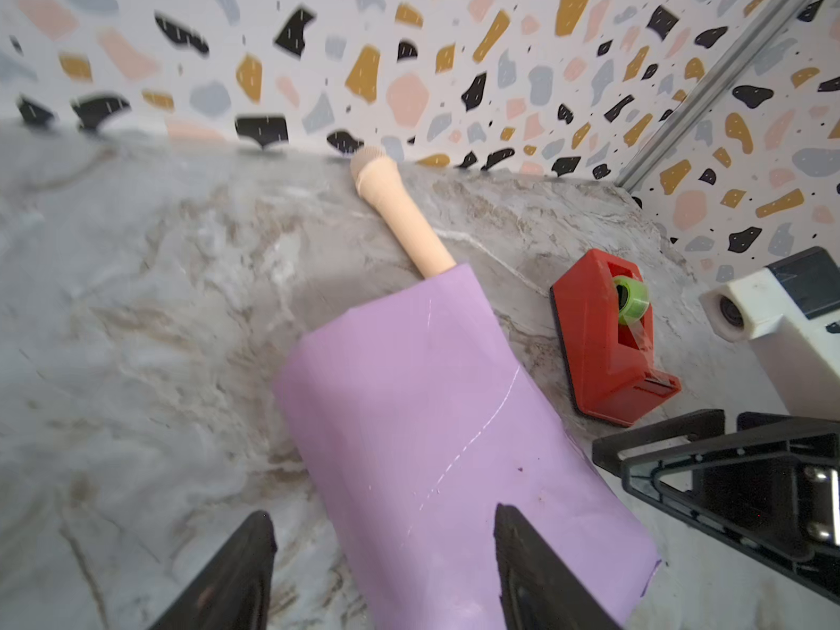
> Looking at the gripper, is the tape dispenser @ (606, 346) off to its left or its right? Reply in plain English.
Easy: right.
> how far ahead along the gripper direction is the tape dispenser @ (606, 346)
Reply in plain English.
It's 213 millimeters.
